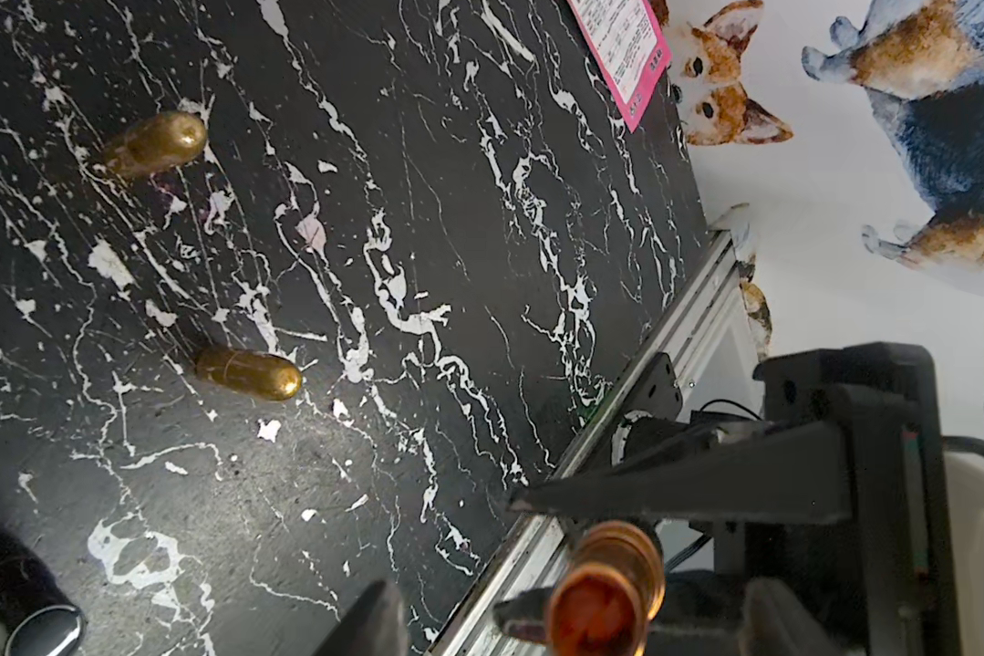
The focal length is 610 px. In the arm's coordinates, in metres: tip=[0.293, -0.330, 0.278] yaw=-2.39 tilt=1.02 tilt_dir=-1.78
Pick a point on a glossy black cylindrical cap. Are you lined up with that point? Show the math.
Glossy black cylindrical cap: pixel (22, 612)
Spot straight below the gripper: (74, 419)
Error right in the picture ~ -0.028 m
Error up in the picture ~ -0.043 m
Picture right, in the arm's axes = (cos(yaw), sin(yaw)) = (cos(-2.39), sin(-2.39)) = (-0.731, -0.683)
Picture up, in the arm's axes = (-sin(yaw), cos(yaw)) = (0.683, -0.731)
Move = error right * picture right + error up * picture up = -0.028 * (-0.731, -0.683) + (-0.043) * (0.683, -0.731) = (-0.009, 0.051) m
Target = tip + move = (0.293, -0.330) + (-0.009, 0.051) = (0.284, -0.279) m
Length of the move = sqrt((-0.009)**2 + 0.051**2) = 0.052 m
Lined up (within 0.02 m)? 0.052 >= 0.02, so no
